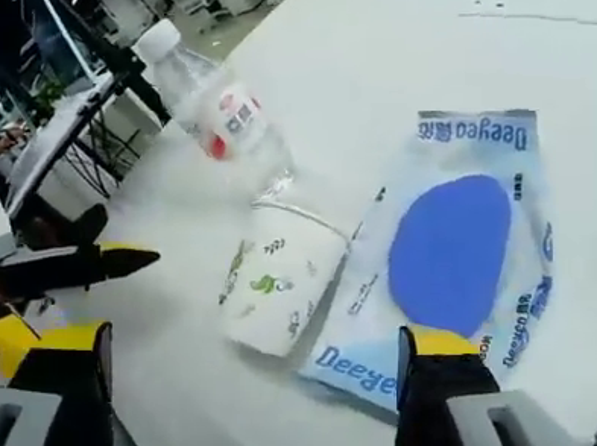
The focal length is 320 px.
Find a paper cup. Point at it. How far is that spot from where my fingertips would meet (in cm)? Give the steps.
Where the fingertips would meet: at (278, 318), depth ≈ 12.8 cm
Paper cup: at (283, 270), depth ≈ 16.8 cm
Forward = object depth − fingertip depth = 16.8 − 12.8 = 4.0 cm
Right of the fingertips ≈ 0.5 cm
Down from the fingertips ≈ -1.1 cm
Straight-line distance = √(forward² + right² + down²) = √(4.0² + 0.5² + (-1.1)²) = 4.2 cm
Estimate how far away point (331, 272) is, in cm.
17.9
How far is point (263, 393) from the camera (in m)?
0.177
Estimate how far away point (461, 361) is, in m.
0.067
